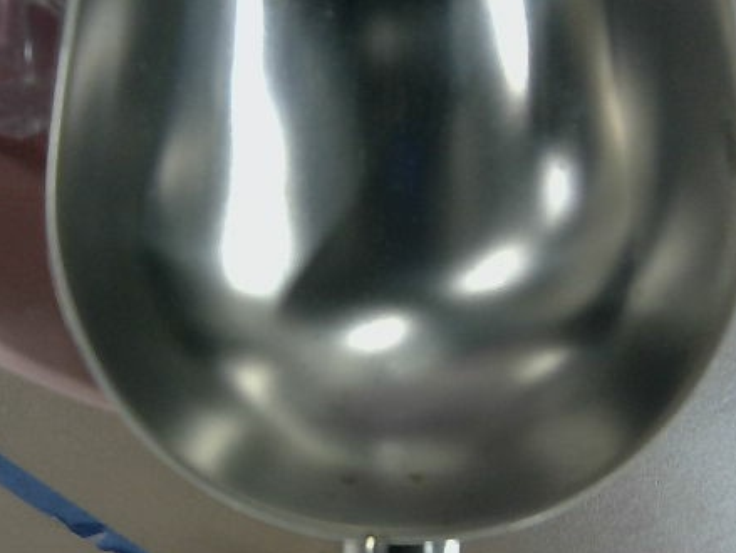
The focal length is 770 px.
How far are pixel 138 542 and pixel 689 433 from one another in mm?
226

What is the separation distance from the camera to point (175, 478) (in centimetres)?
26.4

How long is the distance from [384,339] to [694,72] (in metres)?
0.06

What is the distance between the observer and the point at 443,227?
0.12 m

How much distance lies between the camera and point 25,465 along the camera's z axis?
24.4cm

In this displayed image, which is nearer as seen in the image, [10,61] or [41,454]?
[10,61]

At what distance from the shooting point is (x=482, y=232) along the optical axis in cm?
11.7

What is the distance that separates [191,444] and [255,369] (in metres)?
0.01

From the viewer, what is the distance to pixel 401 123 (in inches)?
4.63

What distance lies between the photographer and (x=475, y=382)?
0.11 metres

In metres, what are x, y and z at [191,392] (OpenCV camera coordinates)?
(-0.025, 0.016, 0.108)

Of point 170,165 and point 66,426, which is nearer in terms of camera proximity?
point 170,165

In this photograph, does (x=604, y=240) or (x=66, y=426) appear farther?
(x=66, y=426)

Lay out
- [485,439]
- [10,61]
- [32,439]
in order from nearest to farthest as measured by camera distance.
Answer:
[485,439] < [10,61] < [32,439]

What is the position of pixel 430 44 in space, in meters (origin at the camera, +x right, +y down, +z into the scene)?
(0.009, -0.034, 0.118)

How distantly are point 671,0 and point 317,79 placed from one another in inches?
2.21

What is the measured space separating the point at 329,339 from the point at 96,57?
0.05m

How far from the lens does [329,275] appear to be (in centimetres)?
11.5

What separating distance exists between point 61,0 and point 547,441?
4.21 inches

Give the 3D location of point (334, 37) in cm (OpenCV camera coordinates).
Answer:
(-0.5, -3.5, 11.5)

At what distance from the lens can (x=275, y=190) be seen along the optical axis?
0.11 m

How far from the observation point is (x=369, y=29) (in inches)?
4.60

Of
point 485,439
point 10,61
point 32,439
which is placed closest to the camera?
point 485,439
